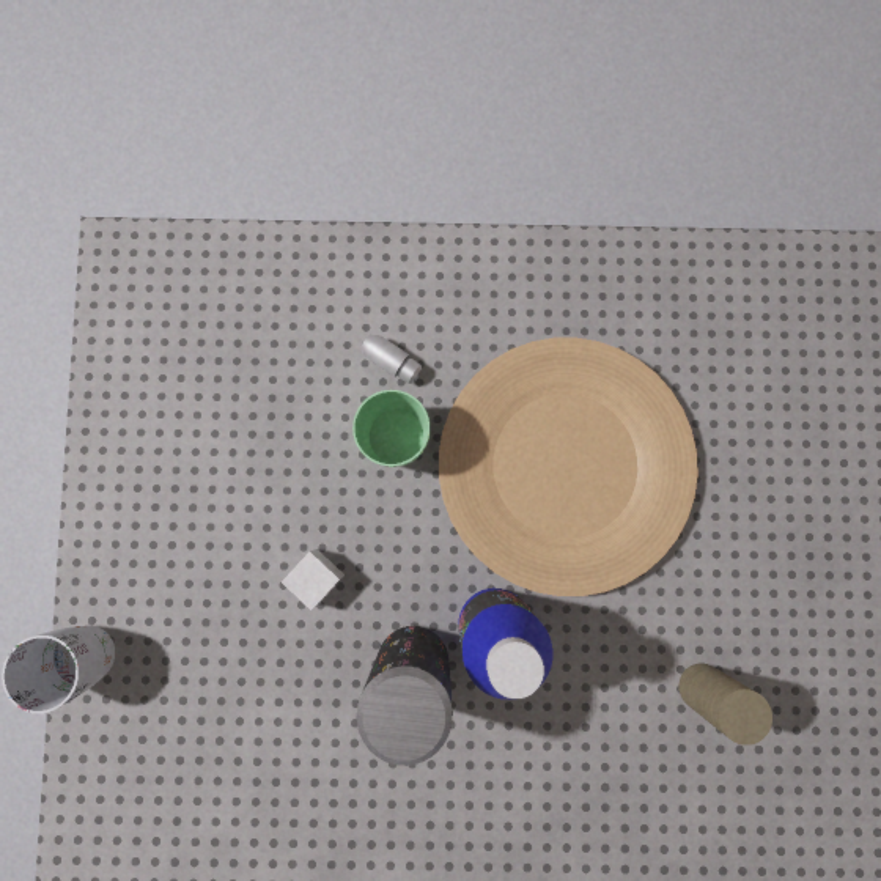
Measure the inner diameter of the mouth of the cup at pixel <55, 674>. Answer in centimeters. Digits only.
4.7
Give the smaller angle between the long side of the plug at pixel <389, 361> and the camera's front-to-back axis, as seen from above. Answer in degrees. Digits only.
58
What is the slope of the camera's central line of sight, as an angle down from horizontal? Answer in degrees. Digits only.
85
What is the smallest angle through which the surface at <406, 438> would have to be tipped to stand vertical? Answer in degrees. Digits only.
90
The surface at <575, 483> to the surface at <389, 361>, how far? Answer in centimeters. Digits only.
16.7
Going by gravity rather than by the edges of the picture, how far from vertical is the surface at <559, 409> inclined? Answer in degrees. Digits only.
90
